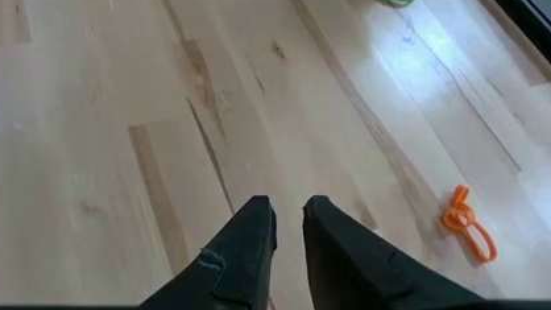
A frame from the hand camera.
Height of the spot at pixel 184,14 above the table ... 0 centimetres
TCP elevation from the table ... 14 centimetres
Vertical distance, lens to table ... 23 centimetres
